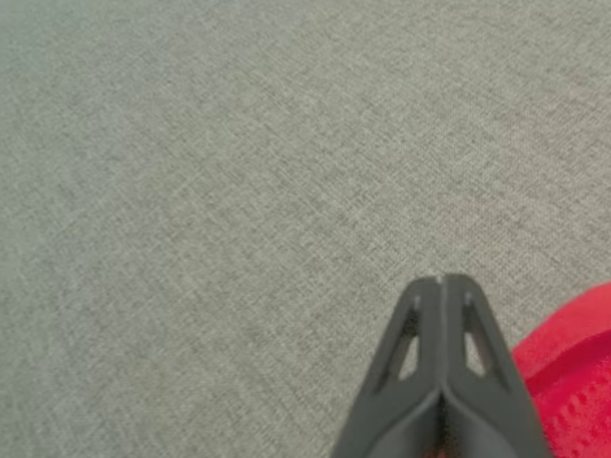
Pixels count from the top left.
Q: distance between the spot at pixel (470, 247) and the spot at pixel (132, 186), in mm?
120
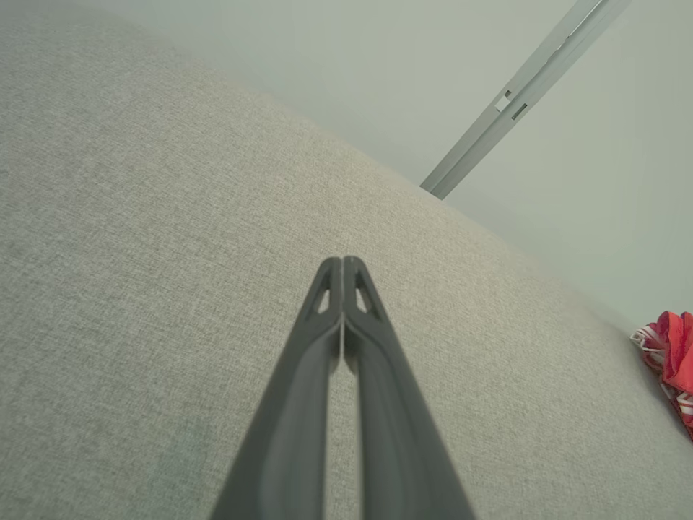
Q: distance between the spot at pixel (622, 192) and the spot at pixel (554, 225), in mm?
133
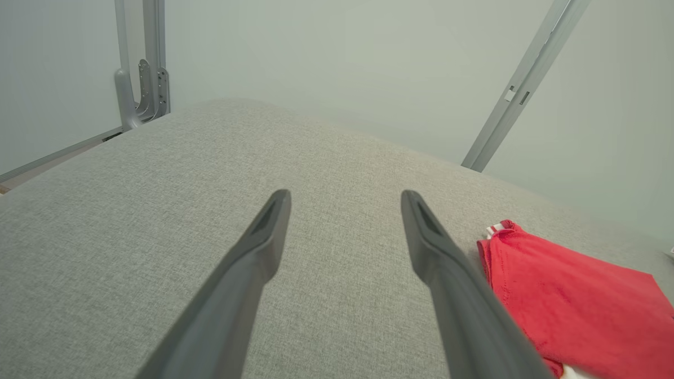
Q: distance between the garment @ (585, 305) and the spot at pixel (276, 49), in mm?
725
